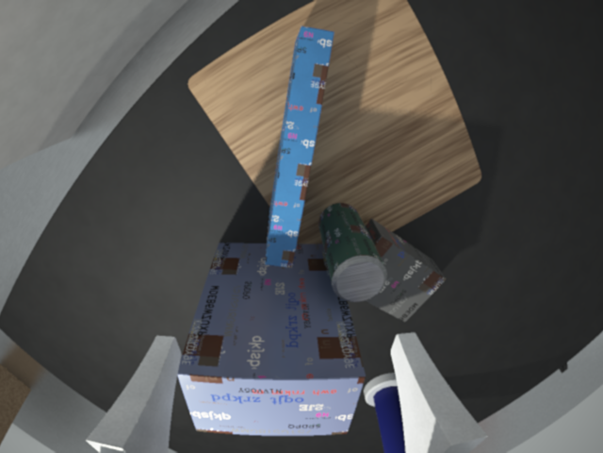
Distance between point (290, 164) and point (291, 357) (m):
0.156 m
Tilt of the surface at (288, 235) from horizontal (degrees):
0 degrees
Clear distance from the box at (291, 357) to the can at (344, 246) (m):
0.007 m
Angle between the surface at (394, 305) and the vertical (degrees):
90 degrees
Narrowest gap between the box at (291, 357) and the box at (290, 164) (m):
0.041 m
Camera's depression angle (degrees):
64 degrees
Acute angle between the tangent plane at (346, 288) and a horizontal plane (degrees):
0 degrees
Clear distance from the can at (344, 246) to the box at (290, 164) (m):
0.037 m
